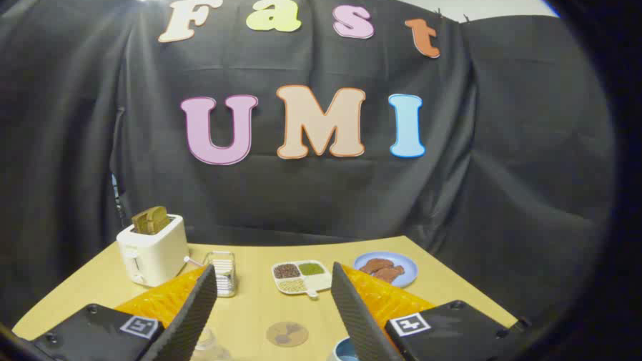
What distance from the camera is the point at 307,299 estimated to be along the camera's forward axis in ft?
1.660

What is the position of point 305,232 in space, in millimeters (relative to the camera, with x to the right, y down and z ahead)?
(-59, 246, 943)

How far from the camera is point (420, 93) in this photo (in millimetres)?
970

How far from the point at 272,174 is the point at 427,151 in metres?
0.707

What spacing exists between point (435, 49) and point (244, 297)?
1449mm

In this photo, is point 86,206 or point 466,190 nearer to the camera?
point 86,206

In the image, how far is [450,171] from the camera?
3.416 ft

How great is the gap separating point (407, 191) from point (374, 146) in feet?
0.913

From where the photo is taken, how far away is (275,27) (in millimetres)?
782

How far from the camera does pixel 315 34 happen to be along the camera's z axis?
82.9 cm

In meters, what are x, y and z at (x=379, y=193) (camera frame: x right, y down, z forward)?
(0.255, 0.063, 0.986)

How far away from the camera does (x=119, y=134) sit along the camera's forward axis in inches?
26.42

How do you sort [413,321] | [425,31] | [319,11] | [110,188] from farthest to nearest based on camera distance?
1. [425,31]
2. [319,11]
3. [110,188]
4. [413,321]

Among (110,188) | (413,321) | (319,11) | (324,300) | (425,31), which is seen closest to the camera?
(413,321)

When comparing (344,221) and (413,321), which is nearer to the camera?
(413,321)

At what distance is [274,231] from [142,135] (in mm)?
710

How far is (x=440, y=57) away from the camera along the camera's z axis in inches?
38.06

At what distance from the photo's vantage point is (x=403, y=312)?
86 mm

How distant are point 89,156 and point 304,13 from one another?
1150 mm

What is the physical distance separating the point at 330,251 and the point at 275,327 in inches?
15.41

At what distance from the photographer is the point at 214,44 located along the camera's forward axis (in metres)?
0.741

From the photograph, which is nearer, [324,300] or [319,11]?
[324,300]

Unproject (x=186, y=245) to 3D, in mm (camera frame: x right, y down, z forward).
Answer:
(-383, 223, 575)
